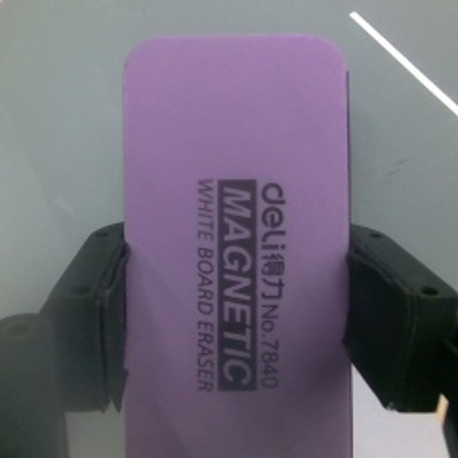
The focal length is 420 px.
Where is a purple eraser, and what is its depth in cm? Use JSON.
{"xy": [237, 100], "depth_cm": 8.7}
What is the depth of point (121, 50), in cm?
15.3
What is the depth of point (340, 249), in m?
0.086
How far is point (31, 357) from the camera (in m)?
0.061
